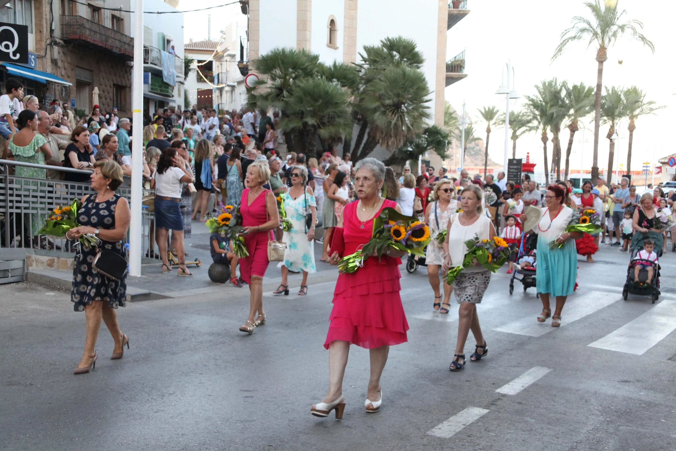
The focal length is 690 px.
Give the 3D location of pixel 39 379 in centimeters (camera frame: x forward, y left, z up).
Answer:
(576, 250, -129)

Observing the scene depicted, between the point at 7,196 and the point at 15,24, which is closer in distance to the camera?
the point at 7,196

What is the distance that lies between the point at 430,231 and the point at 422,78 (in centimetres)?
2143

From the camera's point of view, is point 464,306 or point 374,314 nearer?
point 374,314

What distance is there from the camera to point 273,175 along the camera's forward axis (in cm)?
1520

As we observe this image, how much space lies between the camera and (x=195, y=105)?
231ft

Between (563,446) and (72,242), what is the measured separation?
28.1 feet

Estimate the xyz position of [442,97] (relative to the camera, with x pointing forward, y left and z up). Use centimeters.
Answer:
(4638, -705, 864)

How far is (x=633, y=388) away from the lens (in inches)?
241

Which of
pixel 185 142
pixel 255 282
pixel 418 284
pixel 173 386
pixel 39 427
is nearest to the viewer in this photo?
pixel 39 427

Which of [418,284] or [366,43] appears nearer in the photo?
[418,284]

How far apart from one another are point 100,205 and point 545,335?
5367 millimetres

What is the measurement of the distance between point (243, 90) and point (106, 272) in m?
47.4

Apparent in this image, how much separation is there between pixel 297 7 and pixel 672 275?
78.1 ft

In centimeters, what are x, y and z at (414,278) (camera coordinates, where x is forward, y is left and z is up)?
(1306, -145, -101)

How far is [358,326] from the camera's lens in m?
5.04

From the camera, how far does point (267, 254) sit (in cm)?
798

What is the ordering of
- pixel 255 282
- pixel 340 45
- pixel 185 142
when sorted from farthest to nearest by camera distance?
1. pixel 340 45
2. pixel 185 142
3. pixel 255 282

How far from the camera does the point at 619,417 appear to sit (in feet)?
17.3

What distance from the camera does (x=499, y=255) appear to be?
670cm

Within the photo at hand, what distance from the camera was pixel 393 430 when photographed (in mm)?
4816

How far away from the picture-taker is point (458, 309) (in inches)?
370

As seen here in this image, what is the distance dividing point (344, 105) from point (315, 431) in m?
24.9
